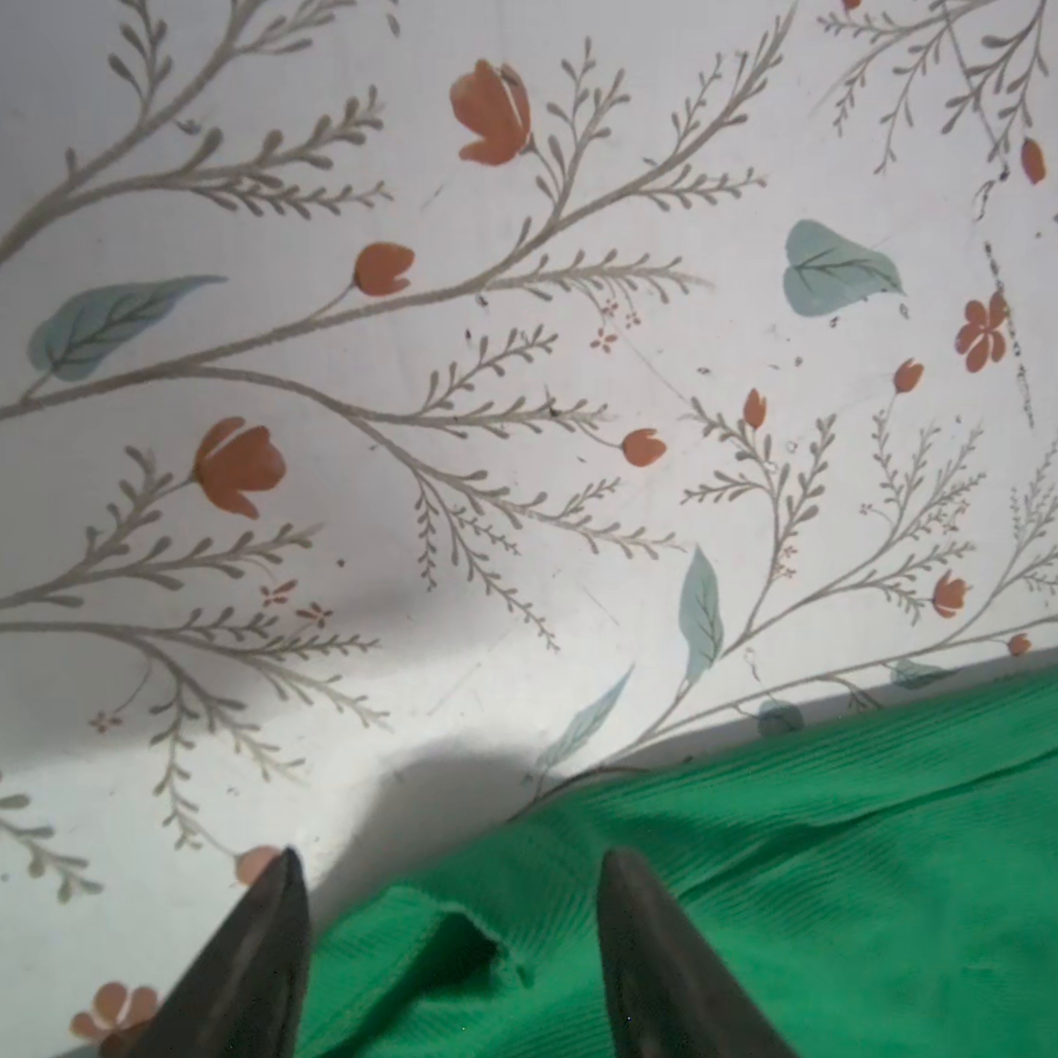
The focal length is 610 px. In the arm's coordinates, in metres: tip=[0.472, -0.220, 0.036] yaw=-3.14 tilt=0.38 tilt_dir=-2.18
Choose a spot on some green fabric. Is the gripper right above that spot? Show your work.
Green fabric: at (971, 880)
Where the gripper would land: (421, 777)
Error right in the image ≈ 0.147 m
Error up in the image ≈ -0.044 m
Image right, in the arm's axes = (cos(yaw), sin(yaw)) = (cos(-3.14), sin(-3.14)) = (-1.000, -0.002)
Image up, in the arm's axes = (-sin(yaw), cos(yaw)) = (0.002, -1.000)
Move = error right × image right + error up × image up = 0.147 × (-1.000, -0.002) + (-0.044) × (0.002, -1.000) = (-0.147, 0.044) m
New position = tip + move = (0.472, -0.220) + (-0.147, 0.044) = (0.325, -0.176) m
Distance to move = √((-0.147)² + 0.044²) = 0.153 m
Lined up (within 0.02 m)? 0.153 ≥ 0.02, so no
